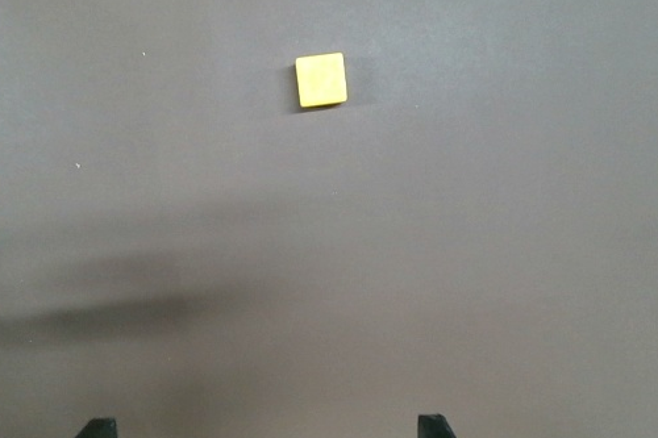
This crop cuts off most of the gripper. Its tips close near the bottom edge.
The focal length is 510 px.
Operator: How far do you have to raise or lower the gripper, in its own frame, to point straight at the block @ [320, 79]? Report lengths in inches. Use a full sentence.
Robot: The up/down offset of the block @ [320, 79] from the tool axis, in the gripper's frame, is 7.2 inches up.
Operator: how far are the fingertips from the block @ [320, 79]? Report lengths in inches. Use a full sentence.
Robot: The block @ [320, 79] lies roughly 17.0 inches from the fingertips.
